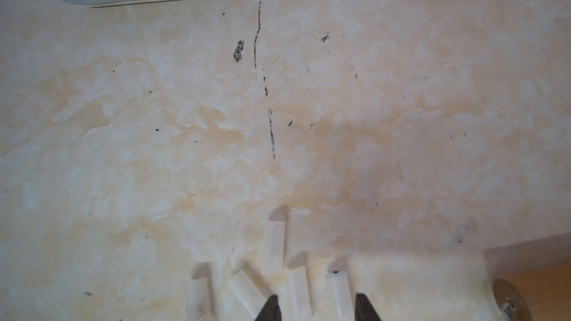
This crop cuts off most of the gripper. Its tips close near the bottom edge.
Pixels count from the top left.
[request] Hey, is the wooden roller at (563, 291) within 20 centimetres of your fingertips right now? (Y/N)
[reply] Y
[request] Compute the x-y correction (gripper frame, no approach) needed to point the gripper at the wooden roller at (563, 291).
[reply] right by 14.3 centimetres, down by 2.1 centimetres
